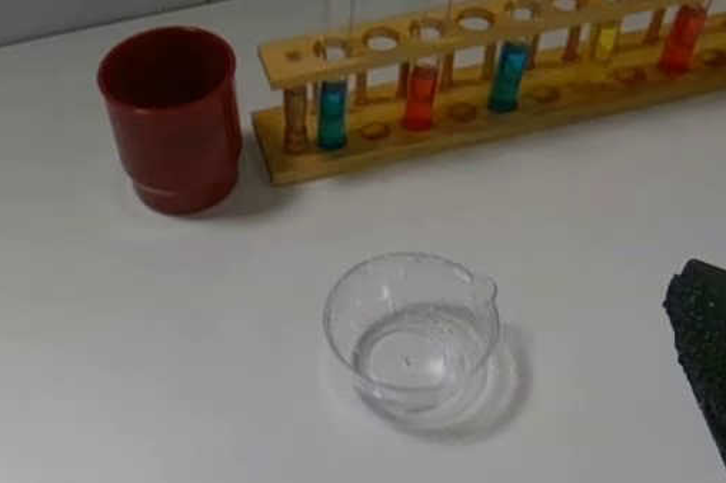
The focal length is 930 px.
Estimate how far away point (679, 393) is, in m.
0.463
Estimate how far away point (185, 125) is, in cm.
52.0
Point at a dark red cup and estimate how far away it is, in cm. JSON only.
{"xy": [167, 67], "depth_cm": 57.2}
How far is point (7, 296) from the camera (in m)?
0.547
